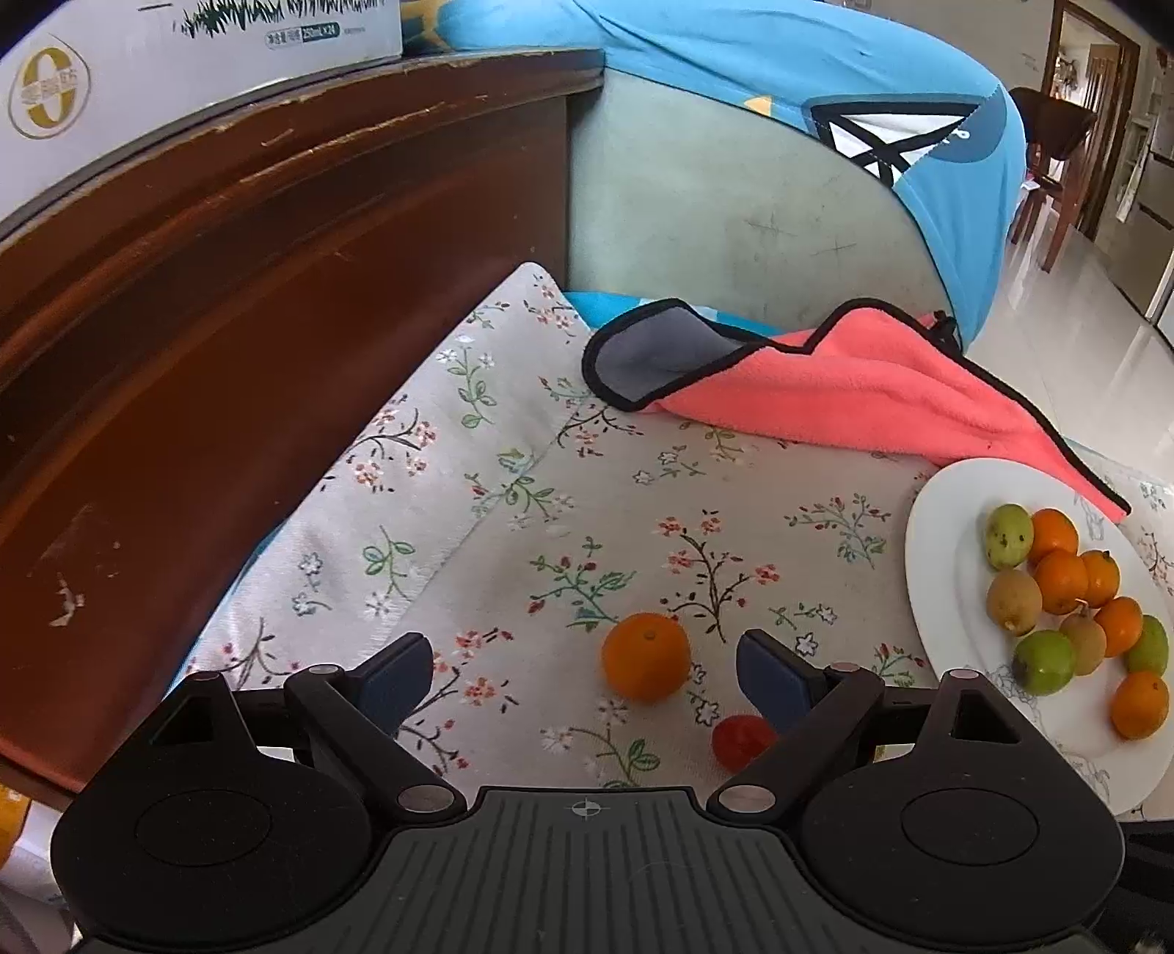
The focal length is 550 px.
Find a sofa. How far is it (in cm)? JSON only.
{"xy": [720, 206], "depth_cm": 32.2}
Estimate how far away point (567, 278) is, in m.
0.406
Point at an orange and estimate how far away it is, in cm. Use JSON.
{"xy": [646, 657], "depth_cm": 16.7}
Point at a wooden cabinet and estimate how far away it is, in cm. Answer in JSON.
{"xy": [221, 309], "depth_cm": 13.6}
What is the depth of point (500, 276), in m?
0.296
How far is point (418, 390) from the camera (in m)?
0.229
